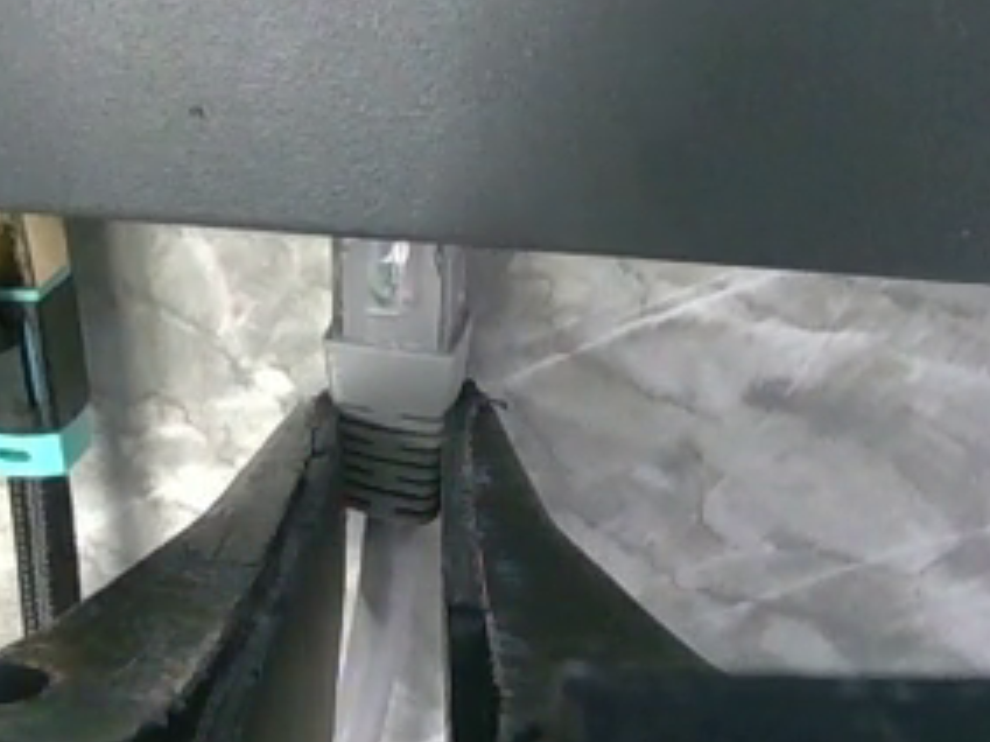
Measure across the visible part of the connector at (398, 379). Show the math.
Physical size ≈ 1.4 cm
Edges: (330, 379), (463, 379)
Apparent size = 463 - 330 = 133 px
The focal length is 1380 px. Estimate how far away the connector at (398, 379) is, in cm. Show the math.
Depth = focal length * physical size / apparent size = 1380 * 1.4 / 133 = 14.5 cm
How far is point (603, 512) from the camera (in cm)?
15.2
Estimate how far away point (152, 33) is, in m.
0.115
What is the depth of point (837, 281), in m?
0.137
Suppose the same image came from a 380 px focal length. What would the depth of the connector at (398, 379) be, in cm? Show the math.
Depth = focal length * physical size / apparent size = 380 * 1.4 / 133 = 4.0 cm
